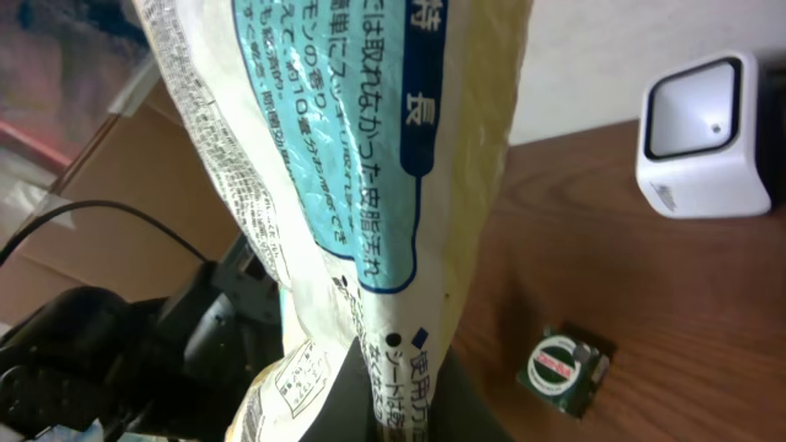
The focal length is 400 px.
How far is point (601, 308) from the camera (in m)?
0.394
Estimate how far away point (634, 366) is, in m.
0.339
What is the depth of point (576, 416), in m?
0.347
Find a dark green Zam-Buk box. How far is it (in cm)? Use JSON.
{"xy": [566, 367], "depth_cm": 36.1}
